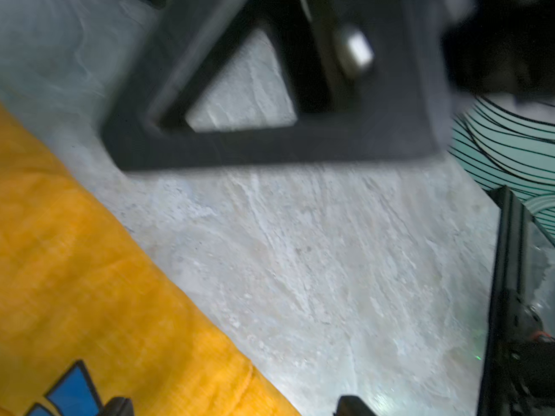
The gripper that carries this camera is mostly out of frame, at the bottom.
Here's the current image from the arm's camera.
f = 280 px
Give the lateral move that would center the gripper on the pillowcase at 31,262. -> Left by 10.0 centimetres
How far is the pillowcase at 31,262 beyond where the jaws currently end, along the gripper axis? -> Around 5.9 centimetres
